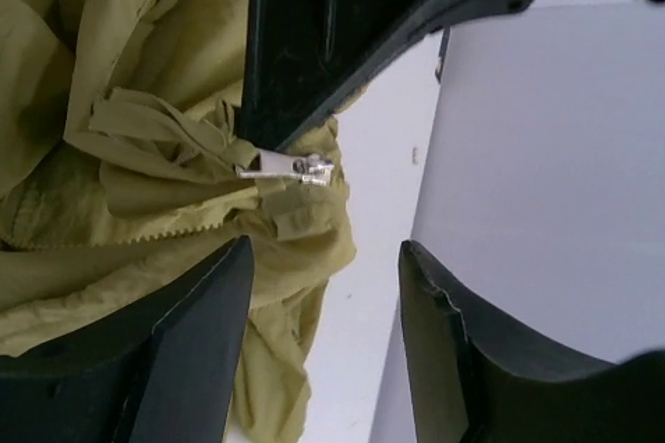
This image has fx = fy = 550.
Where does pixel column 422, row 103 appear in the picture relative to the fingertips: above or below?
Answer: above
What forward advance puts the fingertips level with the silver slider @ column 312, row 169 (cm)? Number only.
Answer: 2.7
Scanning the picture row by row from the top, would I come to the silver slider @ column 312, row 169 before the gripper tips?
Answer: yes
